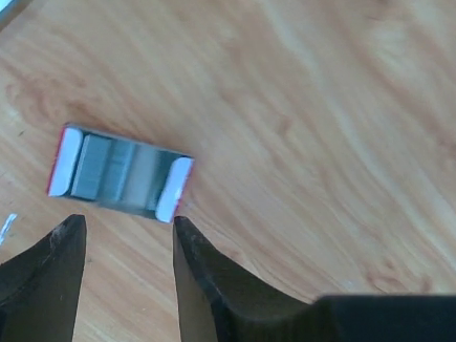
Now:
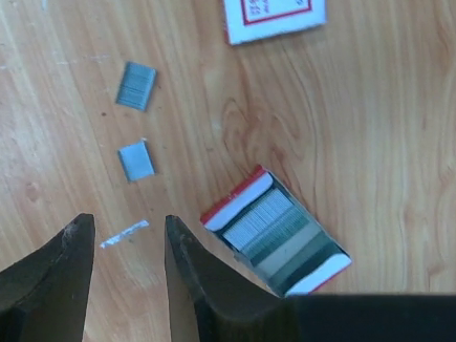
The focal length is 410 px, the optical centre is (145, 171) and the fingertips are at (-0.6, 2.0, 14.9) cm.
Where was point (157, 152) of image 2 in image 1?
out of view
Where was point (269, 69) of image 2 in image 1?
[22, 46]
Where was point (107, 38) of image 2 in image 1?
out of view
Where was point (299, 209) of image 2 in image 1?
[122, 141]
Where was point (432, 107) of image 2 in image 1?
out of view
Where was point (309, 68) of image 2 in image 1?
[53, 26]
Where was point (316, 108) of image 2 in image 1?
[81, 54]
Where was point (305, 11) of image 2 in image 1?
out of view
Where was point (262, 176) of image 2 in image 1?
[66, 132]
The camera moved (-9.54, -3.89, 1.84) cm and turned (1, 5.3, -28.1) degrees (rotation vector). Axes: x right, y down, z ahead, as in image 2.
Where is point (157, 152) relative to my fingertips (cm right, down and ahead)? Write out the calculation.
Same point in image 1: out of view, so can't triangulate
Estimated depth ~ 18.5 cm
Right of the camera = (x - centre x) * depth / focal length = (157 - 145) * 18.5 / 410 = 0.5 cm
Down from the camera = (y - centre y) * depth / focal length = (152 - 171) * 18.5 / 410 = -0.9 cm
Offset = (right, down, depth) - fingertips = (0.5, -0.9, 18.5) - (-0.6, 2.0, 14.9) = (1.1, -2.9, 3.6) cm
Between the fingers? no
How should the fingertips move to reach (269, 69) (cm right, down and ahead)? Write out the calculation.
Same point in image 1: (22, 46)
Lens distortion: small
Without the rotation = (22, 46) rotated by (-1, -5.3, 28.1) degrees = (56, -3)
Disparity in x = 56 - 269 = -213 px
Pixels from centre = 56 - 145 = -89 px
Depth = (focal length * move right - pixels from centre * move ahead) / disparity = (410 * (-9.54) - (-89) * 1.84) / (-213) = (-3911.4 - (-163.76)) / (-213) = -3747.64 / (-213) = 17.6 cm
Right of the camera = (x - centre x) * depth / focal length = (269 - 145) * 17.6 / 410 = 5.3 cm
Down from the camera = (y - centre y) * depth / focal length = (69 - 171) * 17.6 / 410 = -4.4 cm
Offset = (right, down, depth) - fingertips = (5.3, -4.4, 17.6) - (-0.6, 2.0, 14.9) = (5.9, -6.4, 2.7) cm
Between the fingers? no
